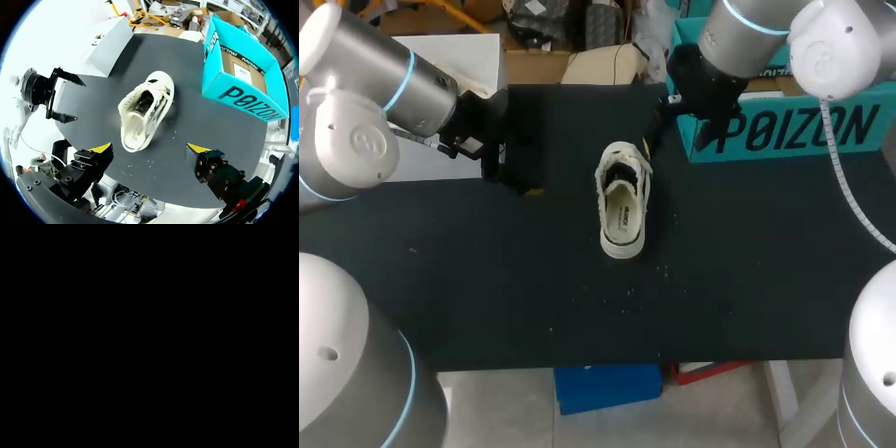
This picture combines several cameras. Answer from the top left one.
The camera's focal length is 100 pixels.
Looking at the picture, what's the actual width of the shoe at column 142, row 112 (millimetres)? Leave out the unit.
125
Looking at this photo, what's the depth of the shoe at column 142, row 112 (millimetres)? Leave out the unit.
240
